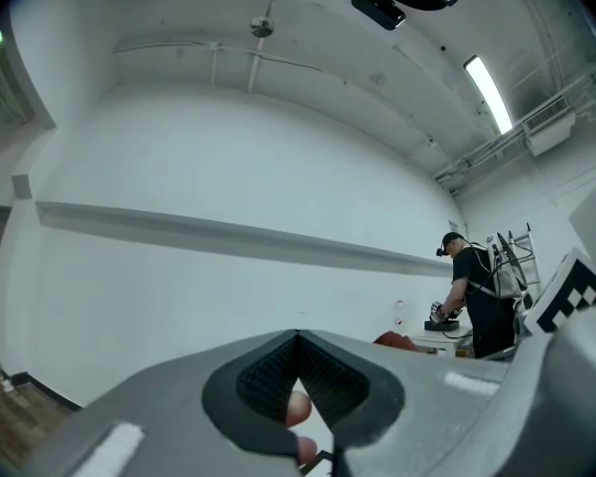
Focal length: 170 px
additional distance point (255, 189) beyond the cloth at (395, 339):
84.8 cm
closer: point (238, 221) or point (318, 212):
point (238, 221)
point (432, 185) distance from viewpoint:
219.4 cm
